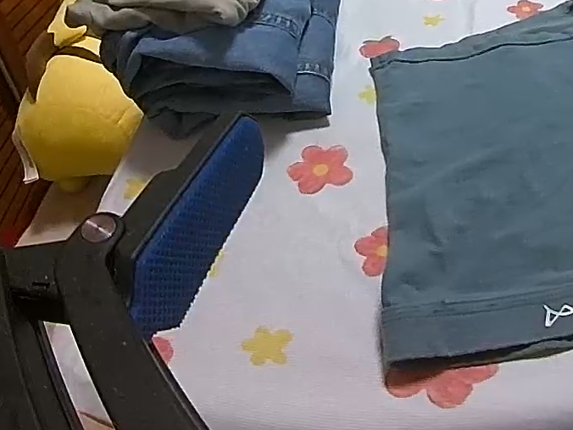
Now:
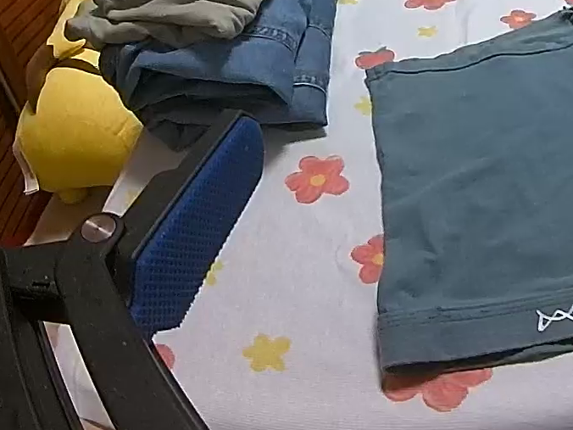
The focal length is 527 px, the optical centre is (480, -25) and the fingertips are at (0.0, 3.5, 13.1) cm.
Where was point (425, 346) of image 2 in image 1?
[429, 341]
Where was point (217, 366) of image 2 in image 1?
[218, 360]
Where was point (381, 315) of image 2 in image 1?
[384, 309]
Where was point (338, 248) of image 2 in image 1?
[341, 239]
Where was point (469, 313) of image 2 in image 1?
[474, 306]
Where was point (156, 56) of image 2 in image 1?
[157, 43]
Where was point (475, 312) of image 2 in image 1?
[480, 306]
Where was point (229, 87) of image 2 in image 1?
[231, 75]
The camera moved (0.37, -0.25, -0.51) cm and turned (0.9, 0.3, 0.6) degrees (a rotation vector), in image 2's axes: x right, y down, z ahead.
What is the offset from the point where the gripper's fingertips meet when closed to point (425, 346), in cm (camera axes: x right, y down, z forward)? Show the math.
Match in image 1: (429, 341)
Lens distortion: too large to triangulate
Estimated depth ≈ 20.1 cm
Right of the camera ≈ -2.6 cm
Down from the camera ≈ 17.4 cm
Offset = (right, down, depth) - fingertips = (-2.6, 17.4, 20.1) - (0.0, 3.5, 13.1) = (-2.6, 13.9, 7.0) cm
Between the fingers? no
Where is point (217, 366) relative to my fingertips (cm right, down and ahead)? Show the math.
Match in image 1: (218, 360)
Lens distortion: too large to triangulate
Estimated depth ≈ 18.8 cm
Right of the camera ≈ -13.5 cm
Down from the camera ≈ 20.1 cm
Offset = (right, down, depth) - fingertips = (-13.5, 20.1, 18.8) - (0.0, 3.5, 13.1) = (-13.5, 16.6, 5.7) cm
Between the fingers? no
